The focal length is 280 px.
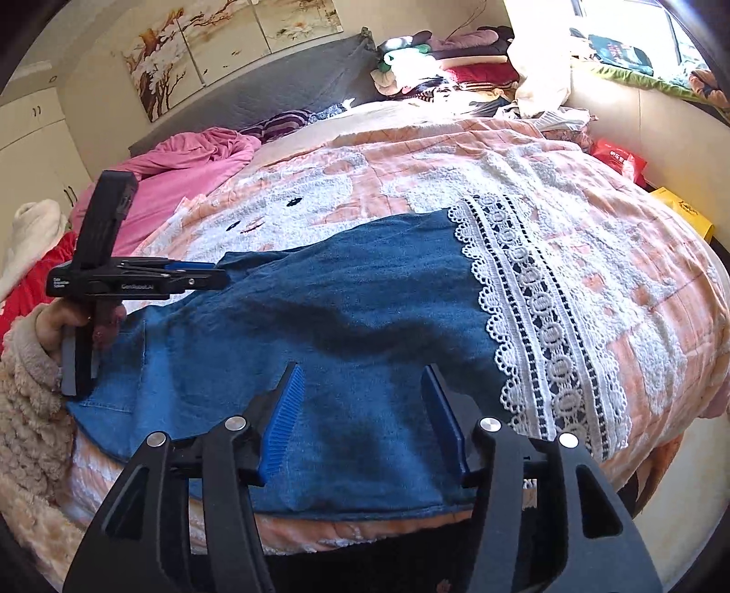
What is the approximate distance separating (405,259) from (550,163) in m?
0.272

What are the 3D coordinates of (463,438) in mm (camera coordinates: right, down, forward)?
(29, 39, 70)

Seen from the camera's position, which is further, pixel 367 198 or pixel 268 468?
pixel 367 198

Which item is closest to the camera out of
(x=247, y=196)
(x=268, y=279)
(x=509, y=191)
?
(x=268, y=279)

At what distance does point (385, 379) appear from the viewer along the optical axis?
0.480ft

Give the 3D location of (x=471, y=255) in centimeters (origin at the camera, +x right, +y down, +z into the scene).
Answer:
(6.7, -2.9, 16.3)

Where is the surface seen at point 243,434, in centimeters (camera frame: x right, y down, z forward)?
(-3.4, 3.9, 7.0)

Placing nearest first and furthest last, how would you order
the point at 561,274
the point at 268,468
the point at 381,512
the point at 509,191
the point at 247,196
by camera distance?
1. the point at 268,468
2. the point at 381,512
3. the point at 561,274
4. the point at 509,191
5. the point at 247,196

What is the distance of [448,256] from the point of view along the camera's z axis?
0.166 metres

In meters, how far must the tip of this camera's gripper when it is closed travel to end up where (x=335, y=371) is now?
0.032

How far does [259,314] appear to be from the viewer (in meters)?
0.185

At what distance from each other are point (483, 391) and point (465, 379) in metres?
0.011

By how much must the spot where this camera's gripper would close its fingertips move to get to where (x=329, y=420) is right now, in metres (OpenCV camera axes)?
(-0.019, 0.027, 0.012)

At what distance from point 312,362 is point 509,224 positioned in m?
0.159

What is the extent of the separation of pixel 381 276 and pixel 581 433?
144 mm

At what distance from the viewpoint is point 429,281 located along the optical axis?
0.160m

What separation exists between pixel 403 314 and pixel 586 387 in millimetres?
109

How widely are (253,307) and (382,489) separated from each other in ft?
0.467

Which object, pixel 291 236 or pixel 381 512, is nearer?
pixel 381 512

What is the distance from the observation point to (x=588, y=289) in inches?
5.86

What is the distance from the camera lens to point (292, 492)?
0.407 feet

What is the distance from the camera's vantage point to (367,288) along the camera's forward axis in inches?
6.69

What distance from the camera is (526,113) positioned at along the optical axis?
1052 millimetres

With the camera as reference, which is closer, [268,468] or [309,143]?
[268,468]

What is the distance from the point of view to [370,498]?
120mm

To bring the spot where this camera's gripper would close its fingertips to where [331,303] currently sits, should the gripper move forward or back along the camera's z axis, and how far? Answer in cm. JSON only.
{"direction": "forward", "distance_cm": 4.2}

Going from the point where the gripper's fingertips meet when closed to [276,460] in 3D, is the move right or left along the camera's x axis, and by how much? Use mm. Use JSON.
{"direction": "left", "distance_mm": 28}
